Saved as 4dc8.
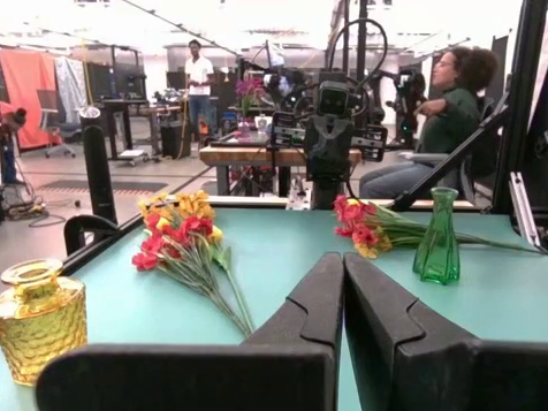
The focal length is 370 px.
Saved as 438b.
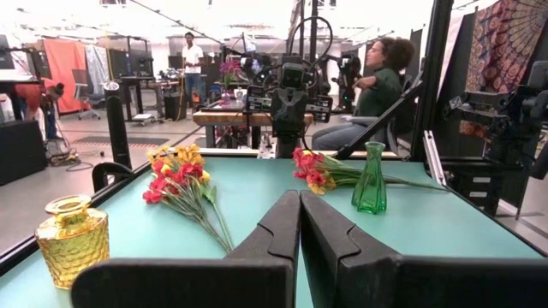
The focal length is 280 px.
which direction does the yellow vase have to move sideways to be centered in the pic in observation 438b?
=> Right.
